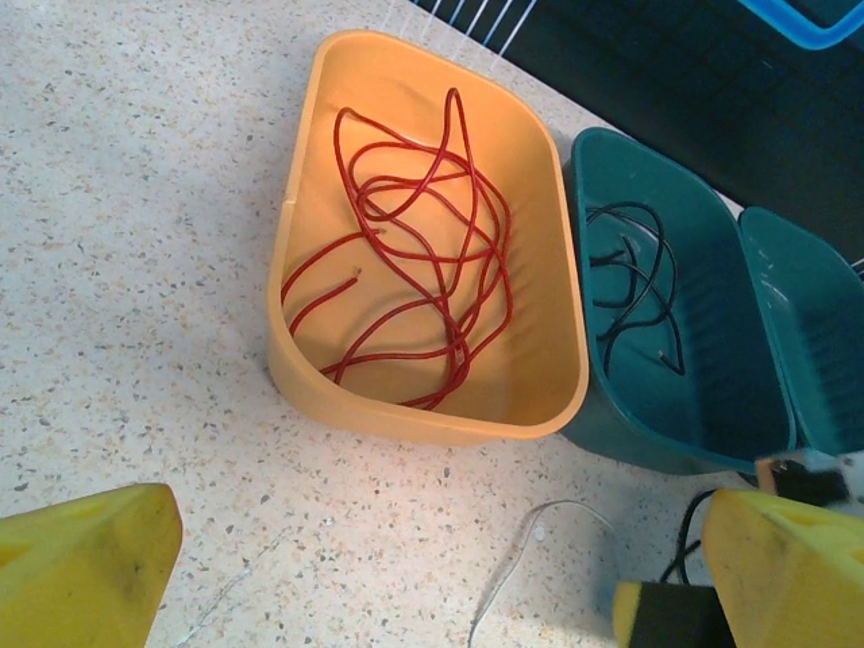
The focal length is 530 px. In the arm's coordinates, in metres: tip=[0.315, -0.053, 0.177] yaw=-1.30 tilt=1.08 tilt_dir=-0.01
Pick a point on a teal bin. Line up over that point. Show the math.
Teal bin: at (606, 407)
Going straight down, the gripper lands at: (258, 583)
Gap right in the image ≈ 0.149 m
Gap up in the image ≈ 0.085 m
Image right, in the arm's axes = (cos(yaw), sin(yaw)) = (cos(-1.30), sin(-1.30)) = (0.267, -0.964)
Image up, in the arm's axes = (-sin(yaw), cos(yaw)) = (0.964, 0.267)
Move = gap right × image right + gap up × image up = 0.149 × (0.267, -0.964) + 0.085 × (0.964, 0.267) = (0.122, -0.121) m
Target = tip + move = (0.315, -0.053) + (0.122, -0.121) = (0.437, -0.174) m
Distance to move = √(0.122² + (-0.121)²) = 0.172 m
Lined up to begin with (within 0.02 m)? 0.172 ≥ 0.02, so no
